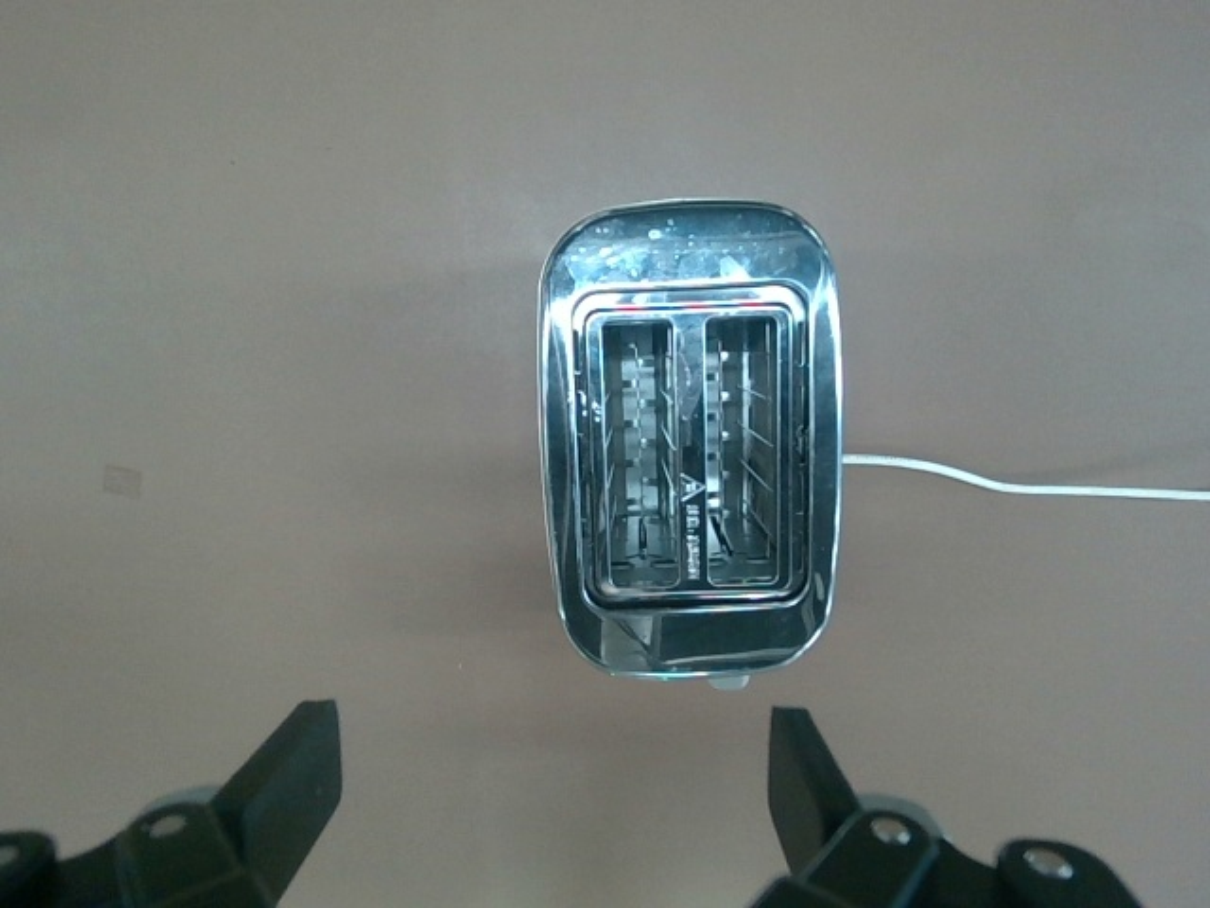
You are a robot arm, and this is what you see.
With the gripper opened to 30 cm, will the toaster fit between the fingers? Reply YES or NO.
YES
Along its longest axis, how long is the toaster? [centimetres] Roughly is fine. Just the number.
25
